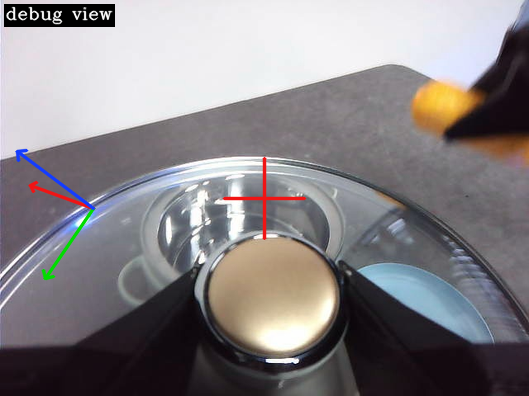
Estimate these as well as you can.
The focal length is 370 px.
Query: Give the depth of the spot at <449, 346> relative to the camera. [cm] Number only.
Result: 7
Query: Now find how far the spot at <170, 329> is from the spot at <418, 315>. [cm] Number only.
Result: 6
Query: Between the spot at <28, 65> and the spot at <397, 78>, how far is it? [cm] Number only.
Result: 90
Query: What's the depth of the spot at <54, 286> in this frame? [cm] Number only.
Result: 16
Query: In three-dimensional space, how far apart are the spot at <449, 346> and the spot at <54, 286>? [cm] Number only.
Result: 15
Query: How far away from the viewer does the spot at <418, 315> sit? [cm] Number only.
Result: 9
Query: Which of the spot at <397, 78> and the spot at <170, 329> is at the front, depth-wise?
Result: spot at <170, 329>
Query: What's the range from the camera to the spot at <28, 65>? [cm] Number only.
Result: 67
